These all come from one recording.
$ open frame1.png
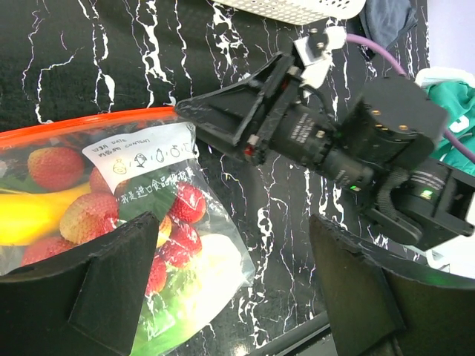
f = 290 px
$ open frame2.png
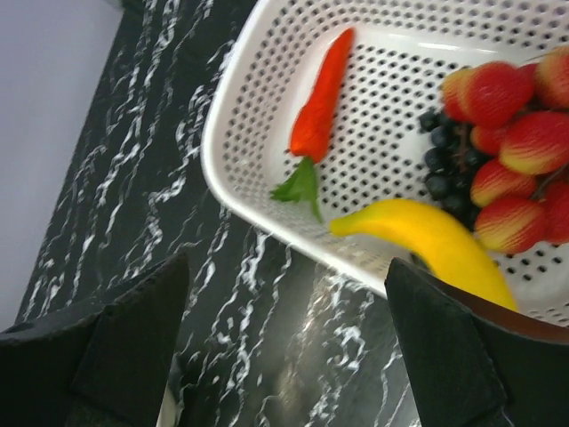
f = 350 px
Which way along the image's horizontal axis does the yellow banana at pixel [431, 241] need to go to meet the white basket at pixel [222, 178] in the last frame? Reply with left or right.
left
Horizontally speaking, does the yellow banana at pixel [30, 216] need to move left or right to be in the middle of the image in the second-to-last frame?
right
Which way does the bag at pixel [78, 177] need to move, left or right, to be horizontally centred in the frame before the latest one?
right
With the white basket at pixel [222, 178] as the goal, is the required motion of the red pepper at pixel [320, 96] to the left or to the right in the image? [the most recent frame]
left
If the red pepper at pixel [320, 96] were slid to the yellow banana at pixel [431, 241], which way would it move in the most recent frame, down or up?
down
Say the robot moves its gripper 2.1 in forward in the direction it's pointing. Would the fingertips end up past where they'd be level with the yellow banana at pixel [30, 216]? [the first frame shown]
yes
